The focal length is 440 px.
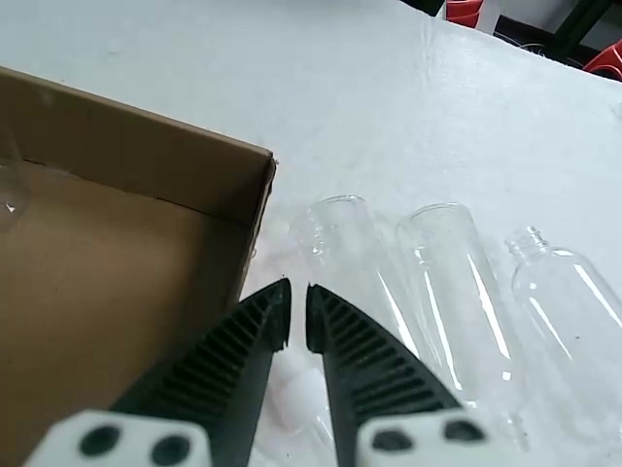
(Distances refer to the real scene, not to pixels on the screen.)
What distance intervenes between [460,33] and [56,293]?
1.297 feet

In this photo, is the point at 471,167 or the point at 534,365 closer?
the point at 534,365

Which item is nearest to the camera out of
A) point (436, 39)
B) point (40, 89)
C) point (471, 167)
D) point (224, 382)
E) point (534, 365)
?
point (224, 382)

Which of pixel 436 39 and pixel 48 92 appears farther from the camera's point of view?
pixel 436 39

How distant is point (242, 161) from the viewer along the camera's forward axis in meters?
0.185

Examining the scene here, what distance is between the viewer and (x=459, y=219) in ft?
0.898

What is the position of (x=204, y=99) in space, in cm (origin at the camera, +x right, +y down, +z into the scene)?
(-7.1, -8.3, 27.2)

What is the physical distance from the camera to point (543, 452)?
0.201m

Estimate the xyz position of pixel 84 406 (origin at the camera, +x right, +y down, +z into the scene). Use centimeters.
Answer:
(-8.9, 6.5, 16.6)

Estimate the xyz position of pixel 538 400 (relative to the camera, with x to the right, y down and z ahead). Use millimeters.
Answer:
(108, 82, 216)

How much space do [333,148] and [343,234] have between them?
67mm

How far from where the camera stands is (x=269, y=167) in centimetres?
18.1

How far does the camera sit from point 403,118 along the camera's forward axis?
1.041 ft

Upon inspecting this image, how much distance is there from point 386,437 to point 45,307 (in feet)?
0.536

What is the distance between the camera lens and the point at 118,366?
0.176 meters

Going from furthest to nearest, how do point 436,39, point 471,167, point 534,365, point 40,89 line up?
point 436,39 > point 471,167 > point 534,365 > point 40,89

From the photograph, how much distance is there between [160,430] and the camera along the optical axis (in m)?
0.072

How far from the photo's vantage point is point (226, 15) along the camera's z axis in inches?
12.95

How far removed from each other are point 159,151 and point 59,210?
0.059 metres

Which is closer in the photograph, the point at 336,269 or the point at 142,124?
the point at 142,124

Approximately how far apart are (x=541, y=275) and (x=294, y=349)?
16.3 centimetres

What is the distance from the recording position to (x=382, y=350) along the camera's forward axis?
10.2 cm
